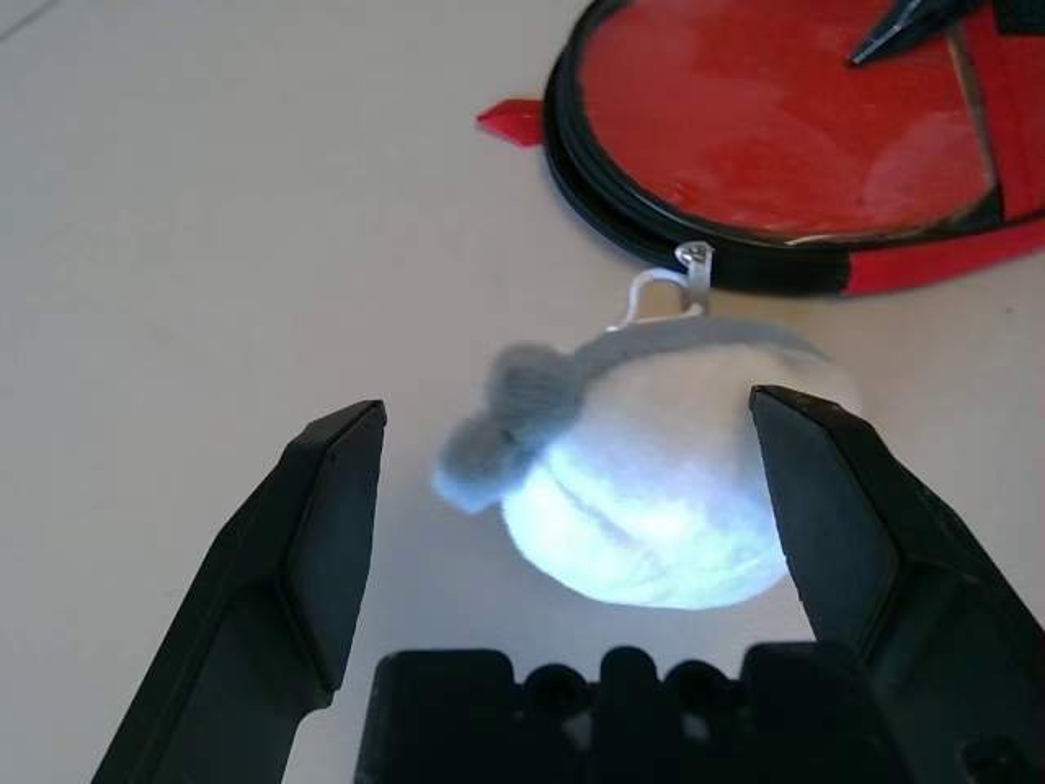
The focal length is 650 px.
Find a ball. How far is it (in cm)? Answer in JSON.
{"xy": [670, 492], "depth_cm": 12.3}
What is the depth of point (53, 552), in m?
0.196
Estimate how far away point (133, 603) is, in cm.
18.8
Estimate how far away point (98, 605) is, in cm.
18.8
